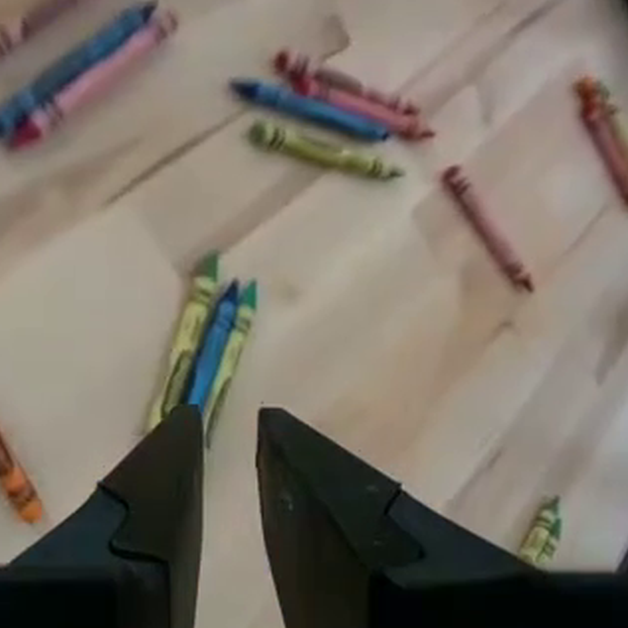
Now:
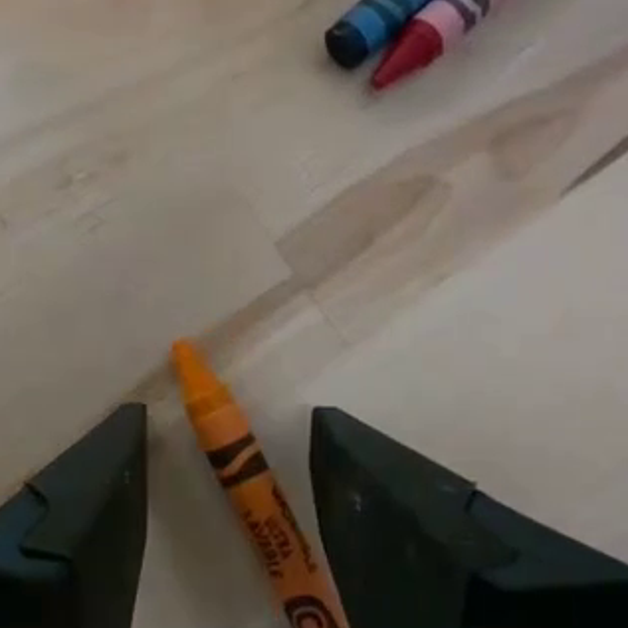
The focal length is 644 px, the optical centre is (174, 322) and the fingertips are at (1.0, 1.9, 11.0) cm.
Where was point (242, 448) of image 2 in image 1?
out of view
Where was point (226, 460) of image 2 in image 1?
out of view
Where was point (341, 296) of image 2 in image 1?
out of view
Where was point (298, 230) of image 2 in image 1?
out of view
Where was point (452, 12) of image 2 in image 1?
[45, 116]
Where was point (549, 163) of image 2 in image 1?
[90, 195]
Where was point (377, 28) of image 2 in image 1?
[8, 119]
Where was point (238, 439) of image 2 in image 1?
out of view
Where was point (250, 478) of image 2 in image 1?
out of view
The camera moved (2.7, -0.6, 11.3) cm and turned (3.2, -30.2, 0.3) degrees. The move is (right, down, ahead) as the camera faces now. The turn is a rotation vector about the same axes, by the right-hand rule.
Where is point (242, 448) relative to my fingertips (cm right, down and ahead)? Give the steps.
Match in image 1: out of view, so can't triangulate
Estimated depth ≈ 10.4 cm
Right of the camera = (x - centre x) * depth / focal length = (242 - 174) * 10.4 / 644 = 1.1 cm
Down from the camera = (y - centre y) * depth / focal length = (448 - 322) * 10.4 / 644 = 2.0 cm
From the fingertips = (right, down, depth) - fingertips = (1.1, 2.0, 10.4) - (1.0, 1.9, 11.0) = (0.1, 0.1, -0.6) cm
Between the fingers? yes
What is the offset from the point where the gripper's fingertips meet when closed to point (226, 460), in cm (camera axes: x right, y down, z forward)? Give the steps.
Match in image 1: out of view, so can't triangulate
Estimated depth ≈ 10.3 cm
Right of the camera = (x - centre x) * depth / focal length = (226 - 174) * 10.3 / 644 = 0.8 cm
Down from the camera = (y - centre y) * depth / focal length = (460 - 322) * 10.3 / 644 = 2.2 cm
From the fingertips = (right, down, depth) - fingertips = (0.8, 2.2, 10.3) - (1.0, 1.9, 11.0) = (-0.2, 0.3, -0.7) cm
Between the fingers? yes
